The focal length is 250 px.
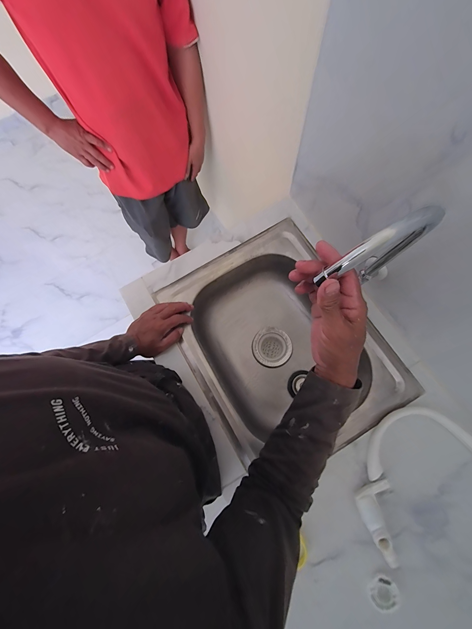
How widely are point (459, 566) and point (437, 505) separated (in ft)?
0.289

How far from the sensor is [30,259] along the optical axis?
177.1 cm

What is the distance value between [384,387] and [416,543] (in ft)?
0.901

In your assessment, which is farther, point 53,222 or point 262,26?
point 53,222

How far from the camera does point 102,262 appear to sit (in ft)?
5.706

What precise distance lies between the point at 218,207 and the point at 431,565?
1.421m

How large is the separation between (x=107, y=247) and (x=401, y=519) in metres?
1.980

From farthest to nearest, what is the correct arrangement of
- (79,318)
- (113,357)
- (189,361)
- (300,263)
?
(79,318) → (189,361) → (113,357) → (300,263)

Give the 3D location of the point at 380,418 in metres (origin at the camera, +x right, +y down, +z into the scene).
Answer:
(0.298, 0.216, 0.518)

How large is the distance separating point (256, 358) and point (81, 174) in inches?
83.19

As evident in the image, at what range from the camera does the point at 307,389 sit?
354 millimetres

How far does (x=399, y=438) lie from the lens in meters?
0.507

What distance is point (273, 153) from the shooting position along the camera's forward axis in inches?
42.94

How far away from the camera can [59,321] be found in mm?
1666

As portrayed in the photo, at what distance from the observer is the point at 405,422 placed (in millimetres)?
520

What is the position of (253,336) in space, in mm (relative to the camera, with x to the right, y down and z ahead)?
(49, 62, 708)

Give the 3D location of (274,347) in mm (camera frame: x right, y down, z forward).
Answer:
(117, 99, 762)

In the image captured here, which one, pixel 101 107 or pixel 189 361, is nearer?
pixel 189 361

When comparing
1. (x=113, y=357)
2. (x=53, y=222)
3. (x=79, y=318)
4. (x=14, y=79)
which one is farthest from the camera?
(x=53, y=222)

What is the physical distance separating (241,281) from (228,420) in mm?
371

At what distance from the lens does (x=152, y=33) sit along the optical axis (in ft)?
2.012

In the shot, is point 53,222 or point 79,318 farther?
point 53,222

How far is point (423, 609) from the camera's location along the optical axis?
0.658m
